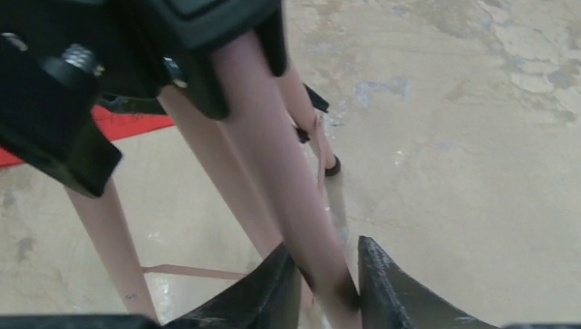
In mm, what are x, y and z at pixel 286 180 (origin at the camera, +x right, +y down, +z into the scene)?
(-1, 4, 92)

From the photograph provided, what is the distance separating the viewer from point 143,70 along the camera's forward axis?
0.075 meters

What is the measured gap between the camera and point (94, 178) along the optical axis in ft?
0.249

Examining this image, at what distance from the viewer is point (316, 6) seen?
1.677 ft

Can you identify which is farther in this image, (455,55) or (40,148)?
(455,55)

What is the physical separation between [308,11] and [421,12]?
132 millimetres

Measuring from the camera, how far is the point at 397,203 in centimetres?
36.9

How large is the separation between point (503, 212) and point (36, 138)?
1.200 ft

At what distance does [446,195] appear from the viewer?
36.7 centimetres

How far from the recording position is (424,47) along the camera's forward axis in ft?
1.501

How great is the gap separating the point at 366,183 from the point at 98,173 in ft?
1.066

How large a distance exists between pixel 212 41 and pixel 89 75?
26 millimetres

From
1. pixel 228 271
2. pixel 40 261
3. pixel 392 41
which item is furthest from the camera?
pixel 392 41

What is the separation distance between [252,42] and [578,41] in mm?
499

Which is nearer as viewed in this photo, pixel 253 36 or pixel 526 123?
pixel 253 36

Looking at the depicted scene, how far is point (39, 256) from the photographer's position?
393 millimetres

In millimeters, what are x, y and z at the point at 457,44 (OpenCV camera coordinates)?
(184, -132, 455)

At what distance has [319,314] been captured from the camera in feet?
1.090

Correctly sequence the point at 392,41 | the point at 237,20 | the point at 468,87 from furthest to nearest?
the point at 392,41, the point at 468,87, the point at 237,20

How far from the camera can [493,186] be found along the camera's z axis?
36.5 centimetres

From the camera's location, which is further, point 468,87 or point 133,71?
point 468,87

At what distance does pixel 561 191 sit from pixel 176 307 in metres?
0.351

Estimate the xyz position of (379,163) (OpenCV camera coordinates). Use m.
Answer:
(0.085, -0.001, 0.393)
